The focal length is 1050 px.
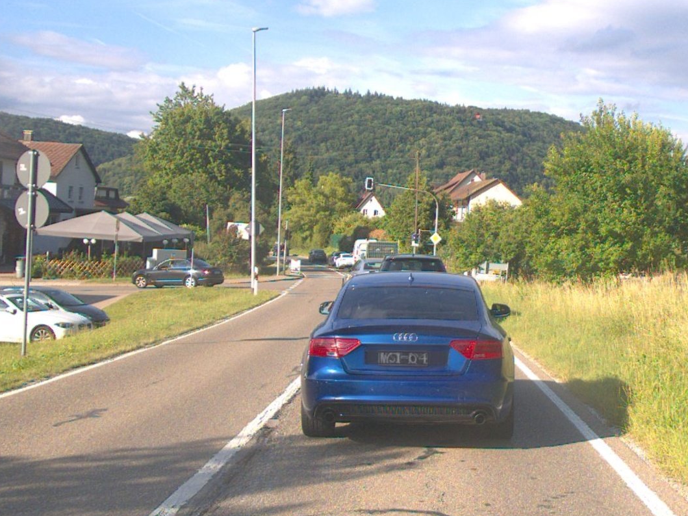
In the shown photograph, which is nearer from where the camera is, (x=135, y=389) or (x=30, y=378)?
(x=135, y=389)

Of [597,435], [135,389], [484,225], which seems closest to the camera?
[597,435]

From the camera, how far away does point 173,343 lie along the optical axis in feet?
63.1

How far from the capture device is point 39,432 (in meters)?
9.33

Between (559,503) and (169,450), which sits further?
(169,450)

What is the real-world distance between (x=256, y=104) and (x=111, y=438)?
114 feet

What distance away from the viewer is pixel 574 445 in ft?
28.0

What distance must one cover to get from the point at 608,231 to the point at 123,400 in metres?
25.3

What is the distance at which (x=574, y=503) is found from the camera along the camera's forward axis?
6635 millimetres

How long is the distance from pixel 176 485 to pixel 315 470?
3.33ft

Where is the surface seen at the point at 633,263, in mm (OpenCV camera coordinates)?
(10265, 180, 36433)

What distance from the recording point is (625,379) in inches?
447

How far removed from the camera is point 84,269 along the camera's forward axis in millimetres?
61582

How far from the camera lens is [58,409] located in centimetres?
1090

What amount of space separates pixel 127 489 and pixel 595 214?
95.8 feet

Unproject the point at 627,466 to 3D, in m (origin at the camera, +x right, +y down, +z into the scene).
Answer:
(2.14, 1.51, 7.76)

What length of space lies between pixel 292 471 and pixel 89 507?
1.56m

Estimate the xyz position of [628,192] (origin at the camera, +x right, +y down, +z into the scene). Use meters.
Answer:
(9.54, -2.09, 34.48)

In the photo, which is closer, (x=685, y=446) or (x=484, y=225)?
(x=685, y=446)

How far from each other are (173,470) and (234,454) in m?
0.68

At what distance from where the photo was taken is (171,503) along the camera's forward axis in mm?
6616

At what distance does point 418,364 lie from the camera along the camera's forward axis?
815 cm

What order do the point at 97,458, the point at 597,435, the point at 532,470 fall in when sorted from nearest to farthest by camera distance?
the point at 532,470 < the point at 97,458 < the point at 597,435
